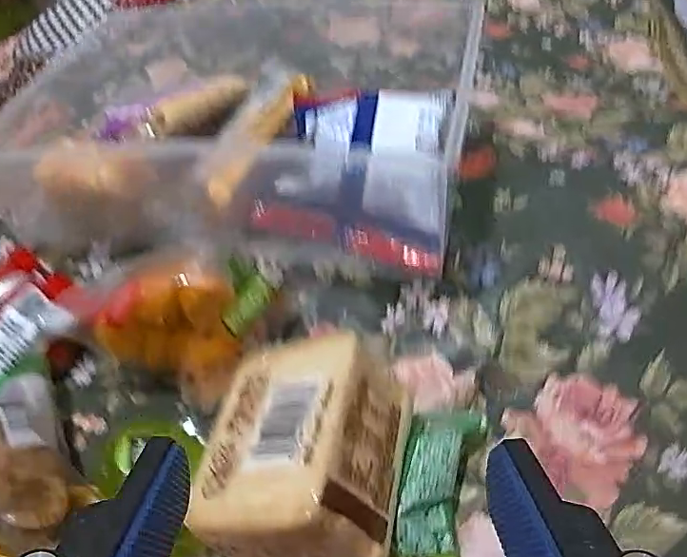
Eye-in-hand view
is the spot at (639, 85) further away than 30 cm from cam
yes
